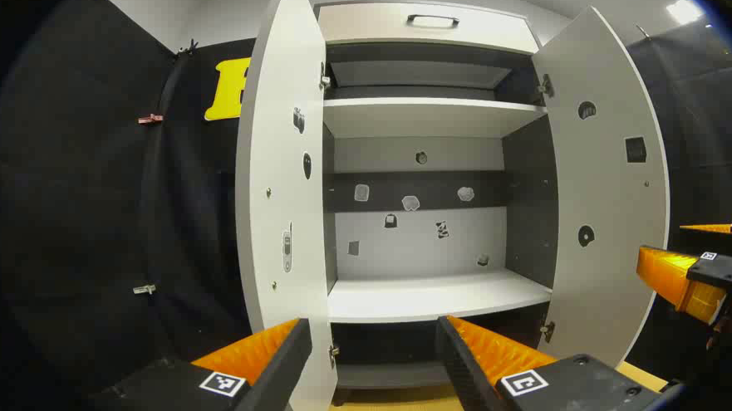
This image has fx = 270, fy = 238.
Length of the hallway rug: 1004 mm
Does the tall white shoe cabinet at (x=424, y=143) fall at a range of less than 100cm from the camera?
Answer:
yes
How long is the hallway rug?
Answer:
The hallway rug is 1004 mm long.
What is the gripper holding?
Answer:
Nothing.
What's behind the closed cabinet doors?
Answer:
The doors are open, not closed.
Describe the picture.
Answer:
A white cabinet with its doors wide open shows mostly bare shelves and small stickers, with black curtains on both sides and orange-tipped grippers in front.
